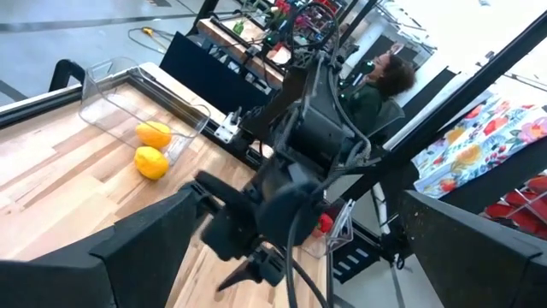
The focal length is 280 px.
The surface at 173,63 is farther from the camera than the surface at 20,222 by 1.39 m.
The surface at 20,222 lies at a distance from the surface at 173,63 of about 1.58 m.
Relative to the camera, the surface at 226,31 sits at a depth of 1.79 m.
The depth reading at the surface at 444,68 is 4.11 m.
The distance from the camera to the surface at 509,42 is 0.60 m.
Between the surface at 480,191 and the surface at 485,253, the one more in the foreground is the surface at 485,253.
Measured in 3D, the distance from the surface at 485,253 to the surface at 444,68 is 4.93 m.
